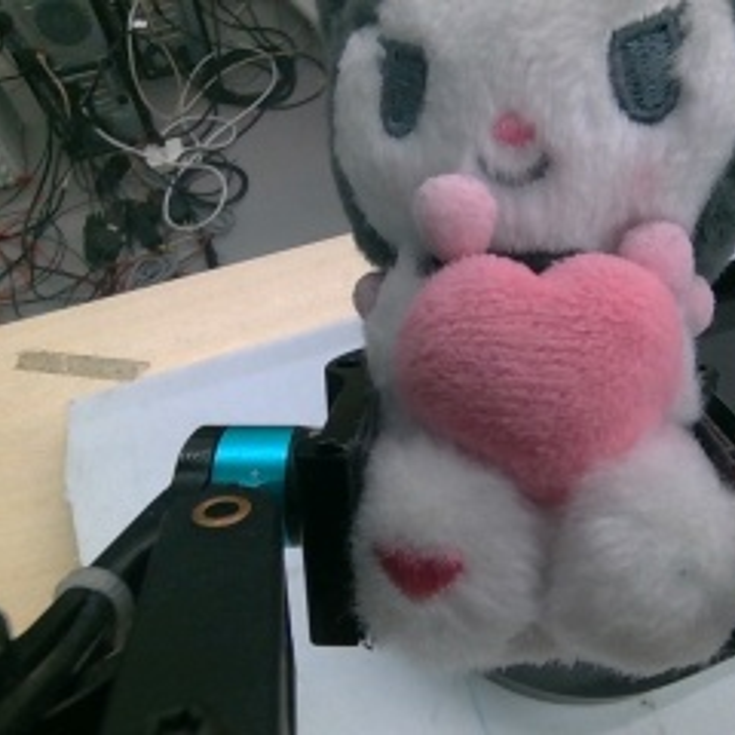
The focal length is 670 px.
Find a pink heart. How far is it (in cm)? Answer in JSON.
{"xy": [537, 356], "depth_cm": 5.2}
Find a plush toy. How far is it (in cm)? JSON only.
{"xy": [555, 127], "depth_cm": 5.9}
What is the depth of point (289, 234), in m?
1.234
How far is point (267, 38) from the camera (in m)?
1.523
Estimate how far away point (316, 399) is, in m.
0.318
